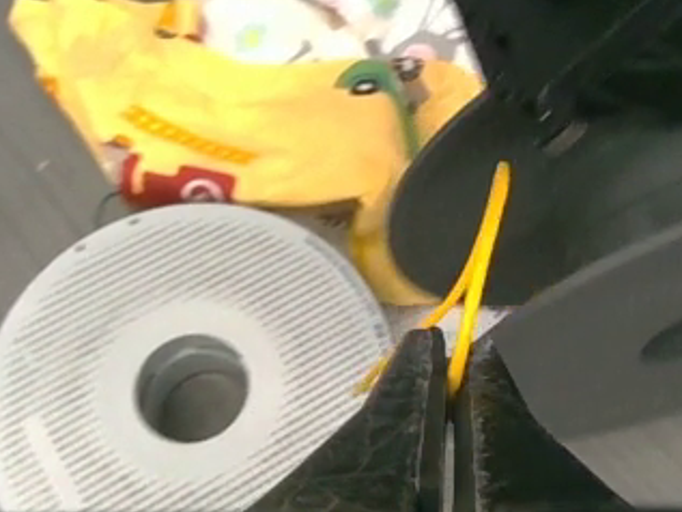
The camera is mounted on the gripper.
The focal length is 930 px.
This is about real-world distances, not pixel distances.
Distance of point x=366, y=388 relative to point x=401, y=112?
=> That's roughly 166 mm.
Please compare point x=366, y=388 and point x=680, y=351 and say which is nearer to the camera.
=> Point x=680, y=351 is the nearer one.
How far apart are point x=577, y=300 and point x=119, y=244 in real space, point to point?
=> I get 313 mm.
